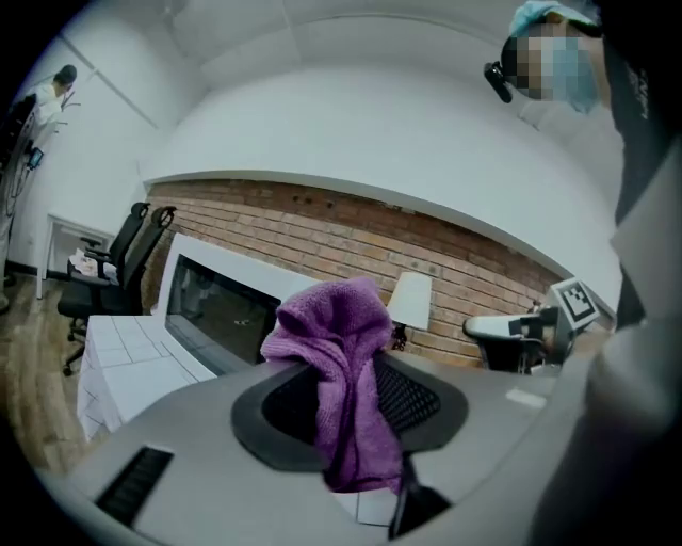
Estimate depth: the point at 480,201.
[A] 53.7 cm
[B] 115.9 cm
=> A
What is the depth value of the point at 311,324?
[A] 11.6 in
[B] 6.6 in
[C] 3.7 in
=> C
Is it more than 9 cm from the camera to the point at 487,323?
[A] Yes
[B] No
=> A
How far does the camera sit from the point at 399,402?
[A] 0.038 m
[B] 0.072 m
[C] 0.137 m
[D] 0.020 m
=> B
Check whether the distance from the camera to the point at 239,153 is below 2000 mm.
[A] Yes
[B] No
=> A
